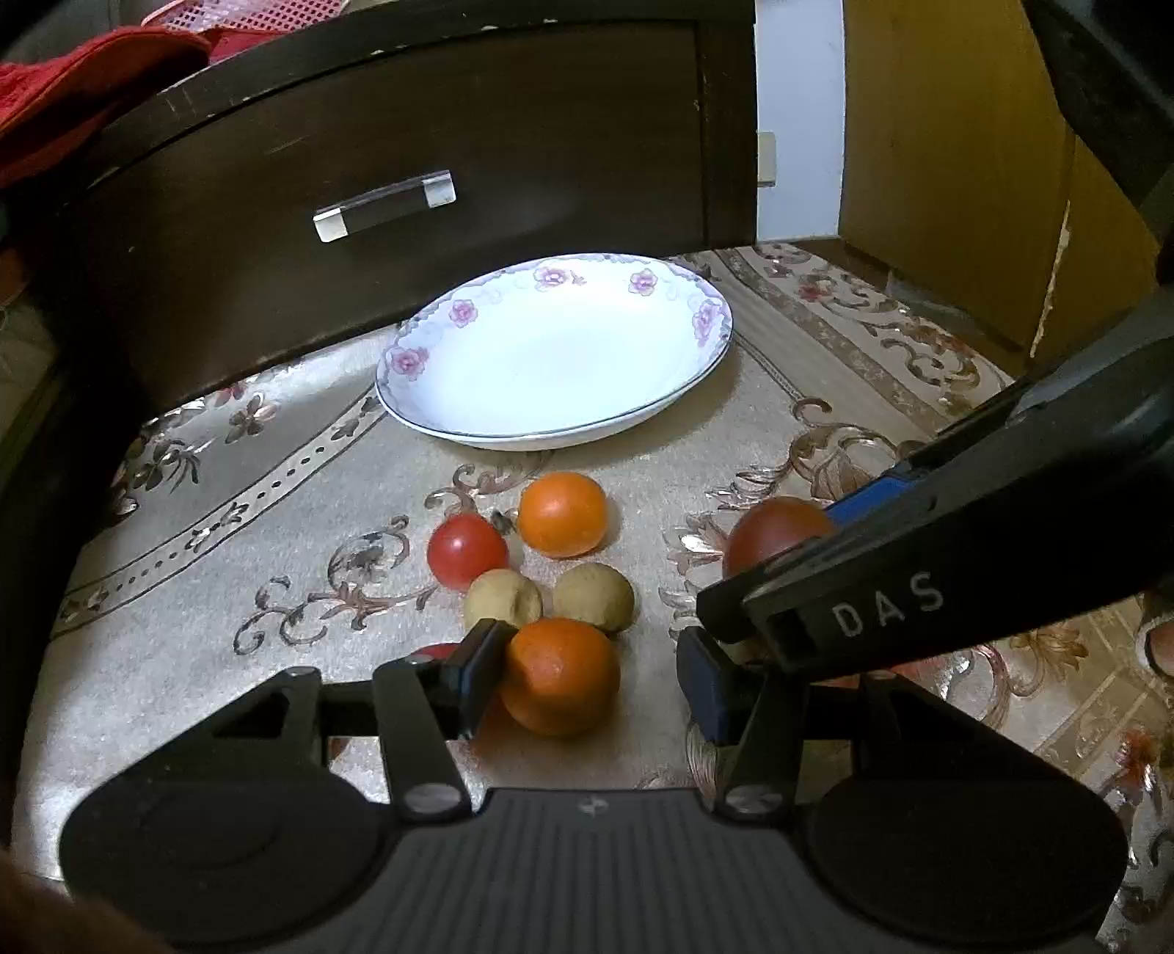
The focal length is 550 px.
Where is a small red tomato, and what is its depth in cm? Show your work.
Pixel: (467, 549)
Edges: (431, 569), (497, 531)
Size in the image = sqrt((497 - 431)**2 + (569 - 531)**2) = 76 px
Physical size ~ 2.8 cm
Depth = focal length * physical size / size in the image = 550 * 2.8 / 76 = 20.3 cm
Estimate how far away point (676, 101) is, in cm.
29.6
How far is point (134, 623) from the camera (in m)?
0.19
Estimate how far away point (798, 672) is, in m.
0.09
